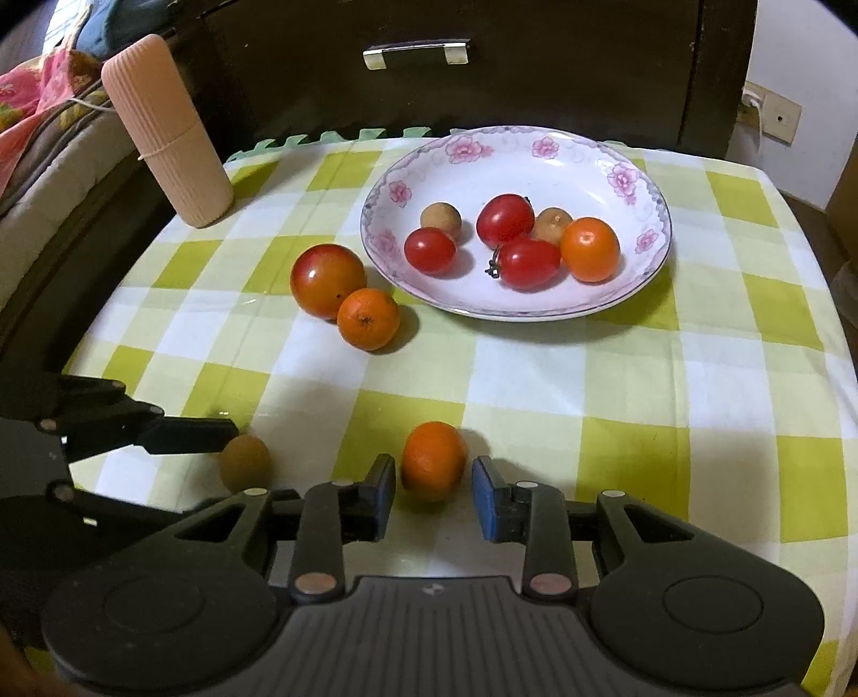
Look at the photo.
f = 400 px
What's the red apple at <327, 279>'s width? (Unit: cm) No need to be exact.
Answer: Around 4 centimeters across.
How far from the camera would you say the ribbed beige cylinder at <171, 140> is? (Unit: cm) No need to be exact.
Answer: Looks like 22 centimeters.
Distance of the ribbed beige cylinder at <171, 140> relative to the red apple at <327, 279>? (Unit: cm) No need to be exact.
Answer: About 20 centimeters apart.
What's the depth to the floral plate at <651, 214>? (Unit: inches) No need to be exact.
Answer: Roughly 8 inches.
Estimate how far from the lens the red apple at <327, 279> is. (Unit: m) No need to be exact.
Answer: The red apple at <327, 279> sits about 0.20 meters away.
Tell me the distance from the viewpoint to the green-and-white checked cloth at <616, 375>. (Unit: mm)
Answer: Depth: 185 millimeters.
